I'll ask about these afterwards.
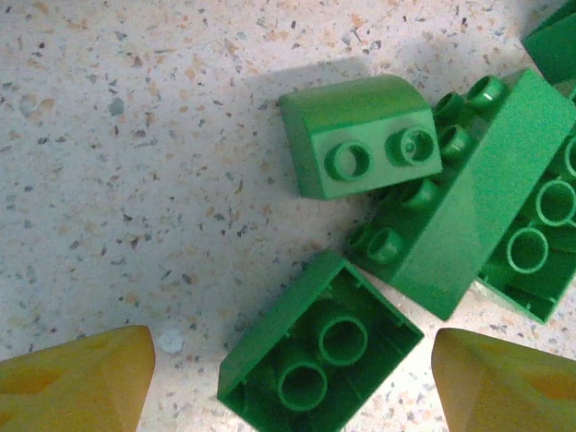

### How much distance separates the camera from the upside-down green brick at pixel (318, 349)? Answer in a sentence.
The upside-down green brick at pixel (318, 349) is at a depth of 9.3 centimeters.

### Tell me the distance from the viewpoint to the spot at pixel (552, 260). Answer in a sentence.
The spot at pixel (552, 260) is at a depth of 10.6 centimeters.

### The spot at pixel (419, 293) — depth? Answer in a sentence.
Seen from the camera, the spot at pixel (419, 293) lies at a depth of 8.6 centimeters.

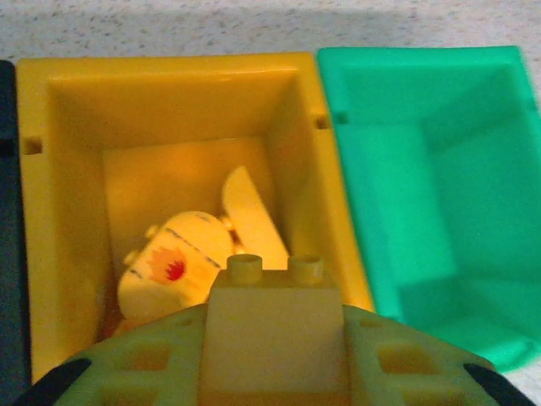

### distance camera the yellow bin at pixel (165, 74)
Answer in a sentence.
The camera sees the yellow bin at pixel (165, 74) at a depth of 13.7 centimeters.

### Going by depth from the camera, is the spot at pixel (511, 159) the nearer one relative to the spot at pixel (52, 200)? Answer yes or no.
No.

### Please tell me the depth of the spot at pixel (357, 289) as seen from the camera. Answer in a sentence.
The photo places the spot at pixel (357, 289) at a depth of 13.8 centimeters.

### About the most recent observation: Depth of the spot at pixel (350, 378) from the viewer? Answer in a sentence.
The range from the camera to the spot at pixel (350, 378) is 6.1 centimeters.

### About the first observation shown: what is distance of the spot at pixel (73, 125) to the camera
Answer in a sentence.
The spot at pixel (73, 125) sits 10.2 centimeters from the camera.

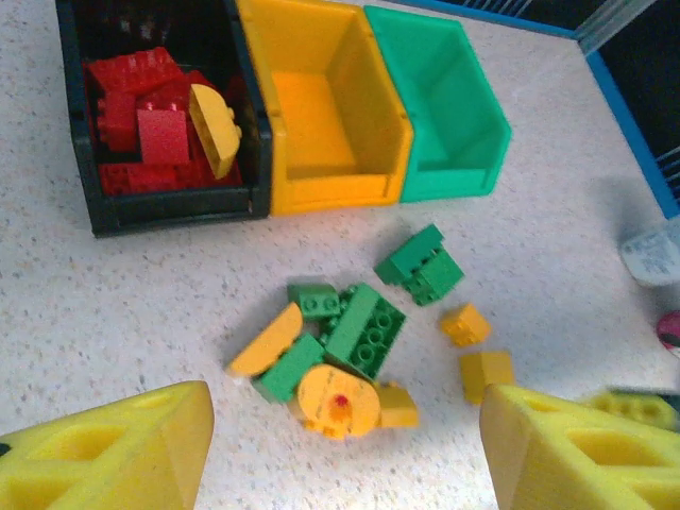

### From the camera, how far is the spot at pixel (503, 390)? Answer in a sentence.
The depth of the spot at pixel (503, 390) is 8.3 centimeters.

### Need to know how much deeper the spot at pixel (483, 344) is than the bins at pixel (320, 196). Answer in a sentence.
The range offset of the spot at pixel (483, 344) beyond the bins at pixel (320, 196) is 6.0 centimeters.

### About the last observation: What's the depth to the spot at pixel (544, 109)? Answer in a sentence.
Measured from the camera, the spot at pixel (544, 109) is 58.2 centimeters away.

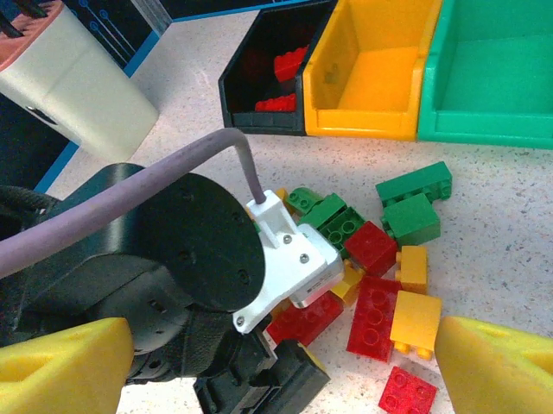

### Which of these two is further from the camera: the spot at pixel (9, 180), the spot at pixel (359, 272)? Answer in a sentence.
Given the spot at pixel (9, 180) and the spot at pixel (359, 272), the farther one from the lens is the spot at pixel (9, 180).

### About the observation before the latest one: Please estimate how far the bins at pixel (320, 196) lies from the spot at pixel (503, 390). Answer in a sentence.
From the bins at pixel (320, 196) to the spot at pixel (503, 390) it is 26.5 centimeters.

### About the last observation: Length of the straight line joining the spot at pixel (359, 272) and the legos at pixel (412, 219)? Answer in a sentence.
The Euclidean distance from the spot at pixel (359, 272) to the legos at pixel (412, 219) measures 6.5 centimeters.

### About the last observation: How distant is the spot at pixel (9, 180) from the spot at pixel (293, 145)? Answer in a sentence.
distance from the spot at pixel (293, 145) to the spot at pixel (9, 180) is roughly 56.5 centimeters

